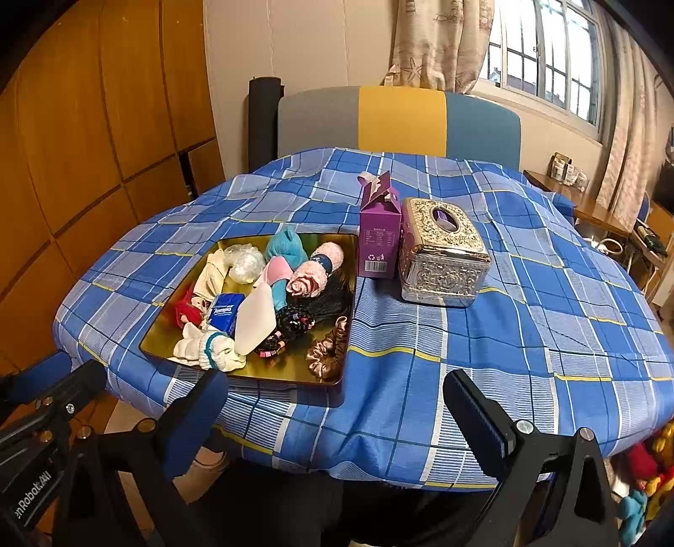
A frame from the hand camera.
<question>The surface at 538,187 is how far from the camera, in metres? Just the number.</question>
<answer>0.919</answer>
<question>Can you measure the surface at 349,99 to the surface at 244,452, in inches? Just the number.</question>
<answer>48.3</answer>
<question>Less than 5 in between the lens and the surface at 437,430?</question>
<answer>no</answer>
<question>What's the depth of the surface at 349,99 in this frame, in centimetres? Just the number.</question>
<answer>89.2</answer>
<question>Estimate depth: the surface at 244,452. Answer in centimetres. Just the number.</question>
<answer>24.7</answer>
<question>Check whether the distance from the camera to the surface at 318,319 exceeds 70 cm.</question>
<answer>no</answer>
